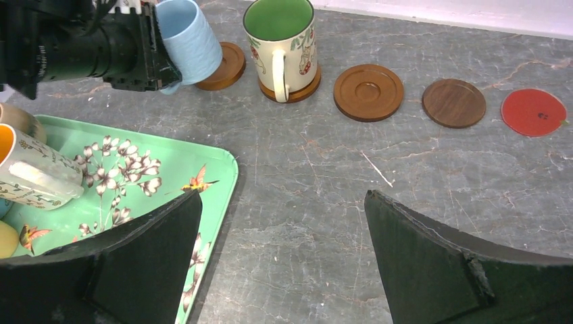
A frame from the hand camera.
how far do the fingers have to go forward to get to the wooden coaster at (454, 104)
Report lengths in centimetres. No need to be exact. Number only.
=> 27
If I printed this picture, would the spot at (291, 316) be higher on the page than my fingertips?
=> no
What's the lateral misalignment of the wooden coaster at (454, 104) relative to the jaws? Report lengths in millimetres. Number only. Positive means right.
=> 259
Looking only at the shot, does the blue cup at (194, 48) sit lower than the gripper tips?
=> no
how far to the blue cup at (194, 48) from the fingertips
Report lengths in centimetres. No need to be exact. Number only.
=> 34
